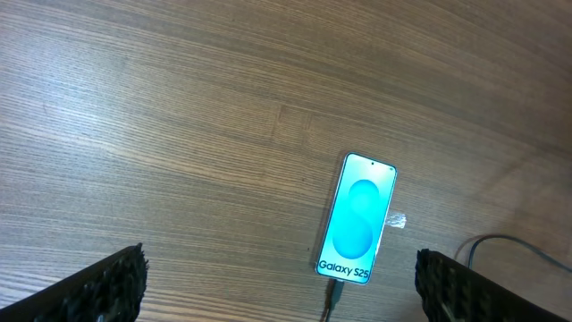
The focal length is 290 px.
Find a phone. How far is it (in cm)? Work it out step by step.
Position in the image: (366, 182)
Edges: (341, 279), (372, 159)
Apparent span = √((372 − 341)² + (279 − 159)²) = 124 px
Physical span ≈ 14.5 cm
Depth = focal length × physical span / apparent span = 290 × 14.5 / 124 = 33.9 cm
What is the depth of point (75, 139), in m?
0.279
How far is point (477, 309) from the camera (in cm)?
6.9
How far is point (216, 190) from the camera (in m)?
0.311
